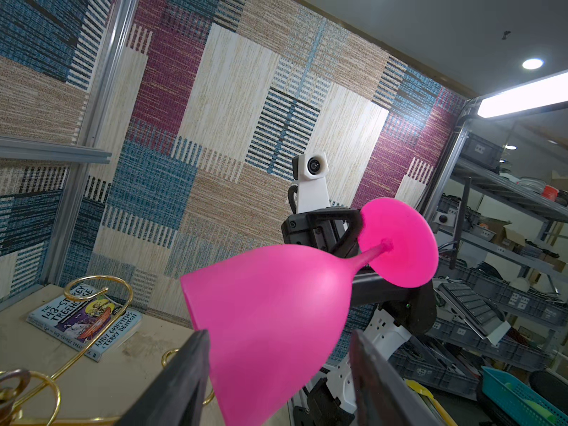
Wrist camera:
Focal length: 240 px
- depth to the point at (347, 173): 74.6 cm
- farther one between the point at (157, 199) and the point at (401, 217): the point at (157, 199)
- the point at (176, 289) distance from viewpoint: 75.8 cm
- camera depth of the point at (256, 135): 69.5 cm
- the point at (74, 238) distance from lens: 69.6 cm
